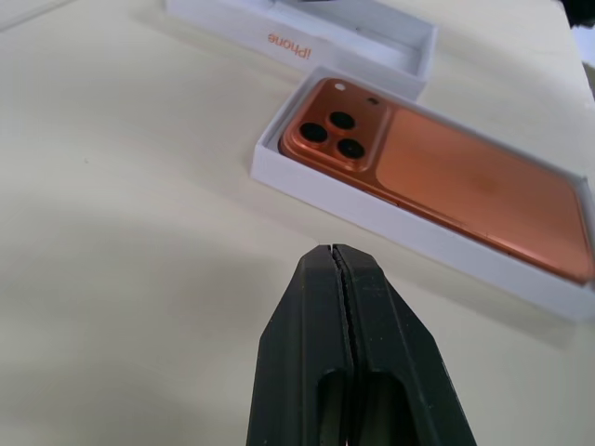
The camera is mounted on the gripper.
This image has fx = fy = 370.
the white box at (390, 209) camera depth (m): 0.14
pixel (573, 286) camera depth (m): 0.14
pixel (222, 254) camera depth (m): 0.12
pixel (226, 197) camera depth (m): 0.14
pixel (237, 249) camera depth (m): 0.12
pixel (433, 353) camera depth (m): 0.06
